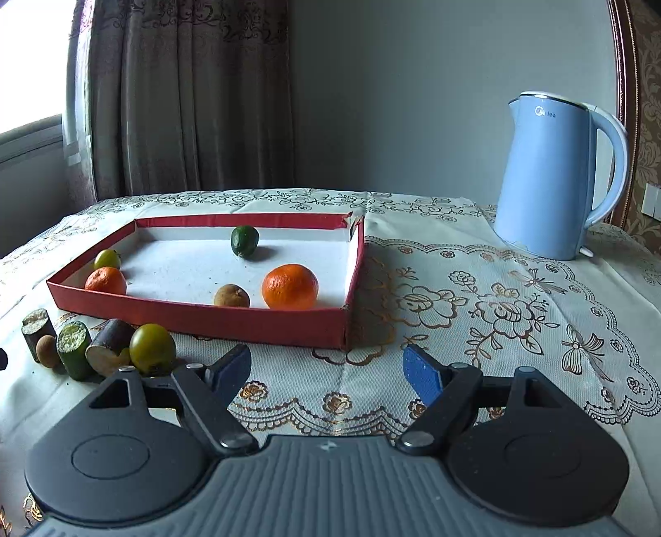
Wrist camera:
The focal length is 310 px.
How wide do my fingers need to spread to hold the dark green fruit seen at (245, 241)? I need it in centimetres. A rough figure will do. Somewhere near 3 cm.
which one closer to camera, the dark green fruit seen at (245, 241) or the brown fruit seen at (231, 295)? The brown fruit, I think.
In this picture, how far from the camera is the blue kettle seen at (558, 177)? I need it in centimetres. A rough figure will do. That's 31 cm.
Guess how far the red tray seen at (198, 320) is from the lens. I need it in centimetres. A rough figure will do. Roughly 21 cm.
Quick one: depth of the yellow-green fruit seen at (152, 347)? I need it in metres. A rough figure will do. The depth is 0.17 m.
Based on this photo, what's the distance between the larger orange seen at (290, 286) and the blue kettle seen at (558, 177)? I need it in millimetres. Straight line: 370 mm.
